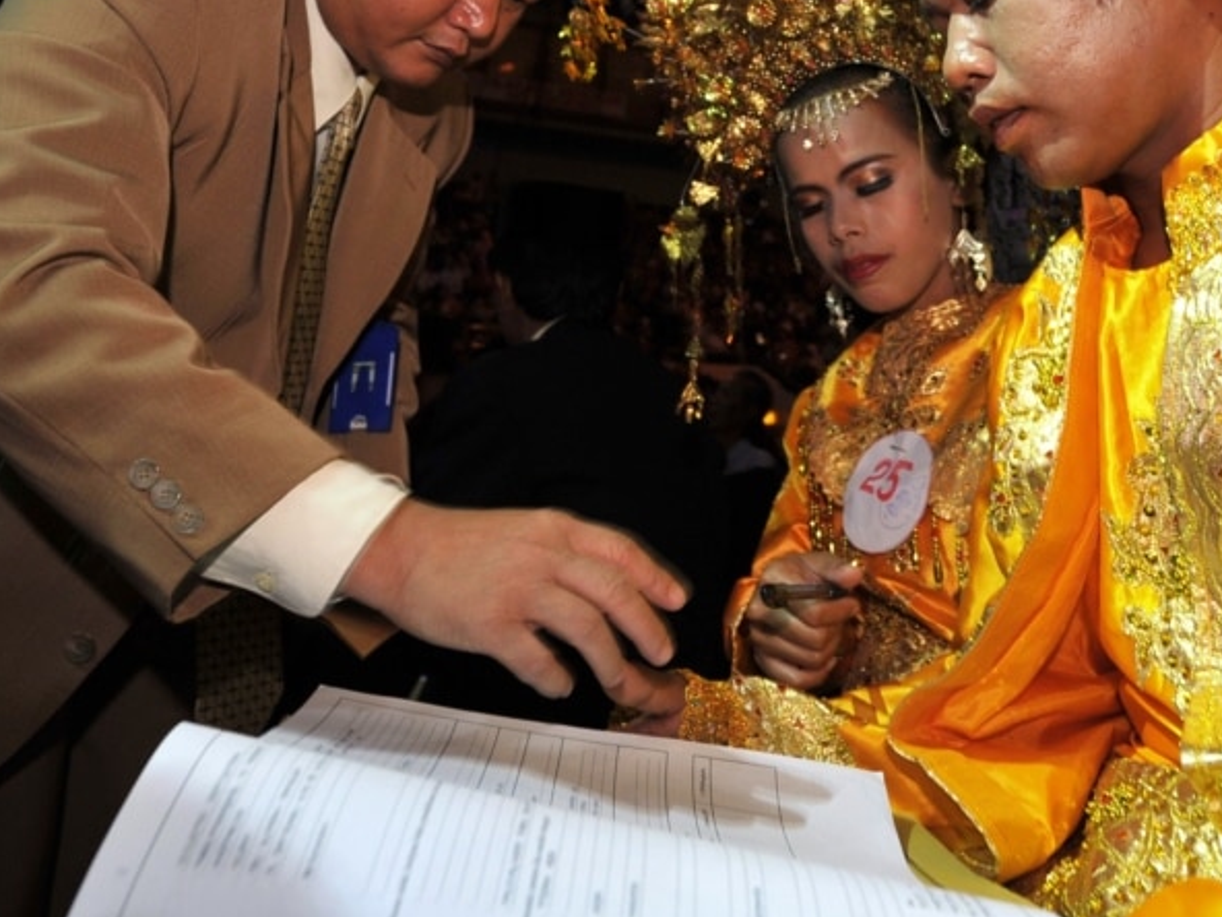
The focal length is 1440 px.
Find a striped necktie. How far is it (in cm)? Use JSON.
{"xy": [318, 248], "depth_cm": 118.2}
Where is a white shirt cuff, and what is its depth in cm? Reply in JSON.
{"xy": [310, 538], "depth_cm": 72.6}
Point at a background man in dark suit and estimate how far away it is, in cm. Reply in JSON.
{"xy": [566, 447], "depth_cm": 171.3}
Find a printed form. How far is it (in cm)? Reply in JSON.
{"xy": [504, 833], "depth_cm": 58.8}
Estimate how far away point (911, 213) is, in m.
1.412
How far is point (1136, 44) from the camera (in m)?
0.882
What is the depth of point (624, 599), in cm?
69.8
